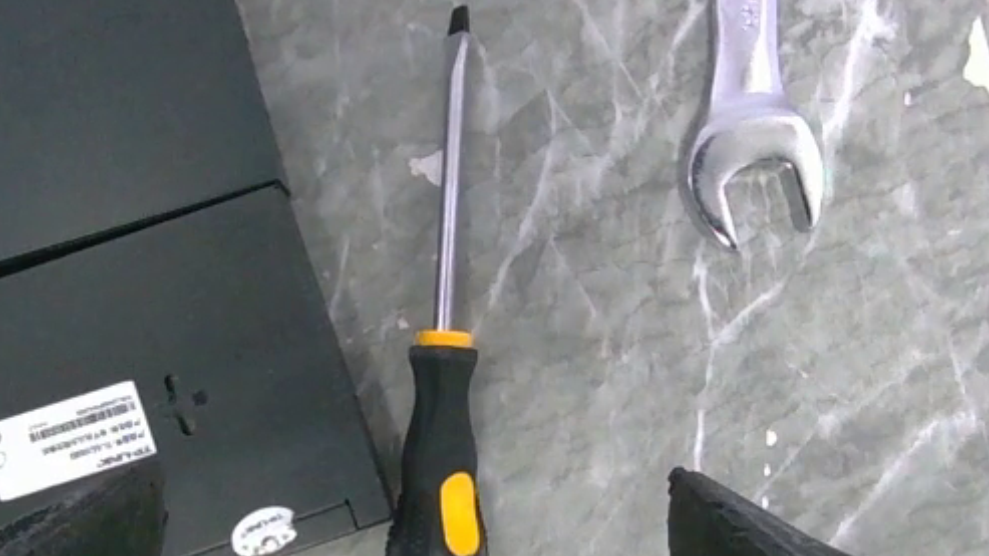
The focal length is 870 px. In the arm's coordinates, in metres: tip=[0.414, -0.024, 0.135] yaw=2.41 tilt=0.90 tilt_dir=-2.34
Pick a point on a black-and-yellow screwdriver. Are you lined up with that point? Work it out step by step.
Black-and-yellow screwdriver: at (440, 498)
Where the gripper would land if it went straight down: (412, 448)
Offset right in the image ≈ 0.008 m
Offset up in the image ≈ -0.014 m
Image right, in the arm's axes = (cos(yaw), sin(yaw)) = (cos(2.41), sin(2.41)) = (-0.744, 0.668)
Image up, in the arm's axes = (-sin(yaw), cos(yaw)) = (-0.668, -0.744)
Move = offset right × image right + offset up × image up = 0.008 × (-0.744, 0.668) + (-0.014) × (-0.668, -0.744) = (0.003, 0.016) m
New position = tip + move = (0.414, -0.024) + (0.003, 0.016) = (0.417, -0.008) m
Distance to move = √(0.003² + 0.016²) = 0.016 m
Lined up (within 0.02 m)? 0.016 < 0.02, so yes
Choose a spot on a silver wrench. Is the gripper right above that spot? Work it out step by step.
Silver wrench: at (751, 97)
Where the gripper would land if it went straight down: (412, 448)
Offset right in the image ≈ 0.102 m
Offset up in the image ≈ 0.106 m
Image right, in the arm's axes = (cos(yaw), sin(yaw)) = (cos(2.41), sin(2.41)) = (-0.744, 0.668)
Image up, in the arm's axes = (-sin(yaw), cos(yaw)) = (-0.668, -0.744)
Move = offset right × image right + offset up × image up = 0.102 × (-0.744, 0.668) + 0.106 × (-0.668, -0.744) = (-0.147, -0.011) m
New position = tip + move = (0.414, -0.024) + (-0.147, -0.011) = (0.267, -0.035) m
Distance to move = √((-0.147)² + (-0.011)²) = 0.147 m
Lined up (within 0.02 m)? 0.147 ≥ 0.02, so no
